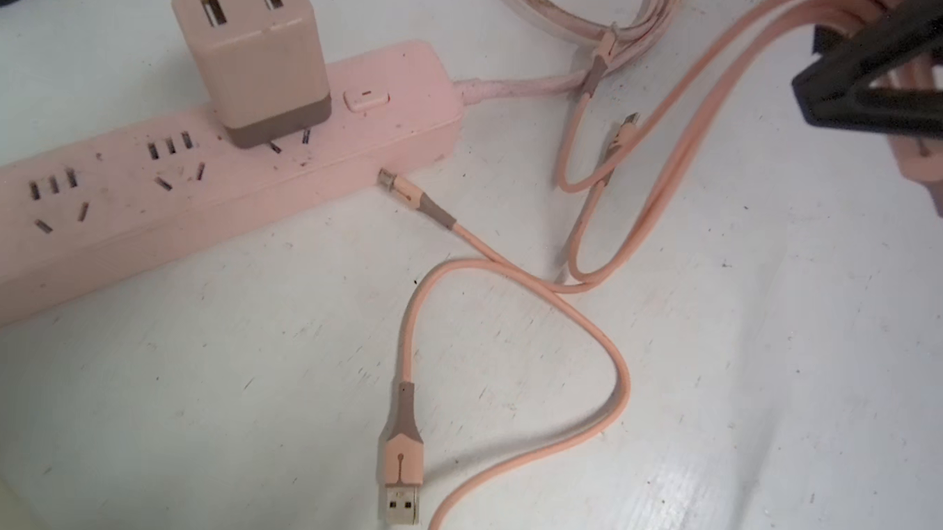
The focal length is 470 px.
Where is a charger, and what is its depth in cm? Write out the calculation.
Position in the image: (255, 56)
Edge pixels: (200, 73), (318, 33)
Size in the image = √((318 - 200)² + (73 - 33)²) = 125 px
Real size ≈ 4.0 cm
Distance from the camera = focal length · real size / size in the image = 470 · 4.0 / 125 = 15.0 cm
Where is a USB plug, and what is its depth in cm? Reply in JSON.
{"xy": [401, 490], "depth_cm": 17.8}
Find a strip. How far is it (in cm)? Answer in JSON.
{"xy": [111, 208], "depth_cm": 17.1}
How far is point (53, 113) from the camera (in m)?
0.210
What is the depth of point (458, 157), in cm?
22.4
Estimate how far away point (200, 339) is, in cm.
18.8
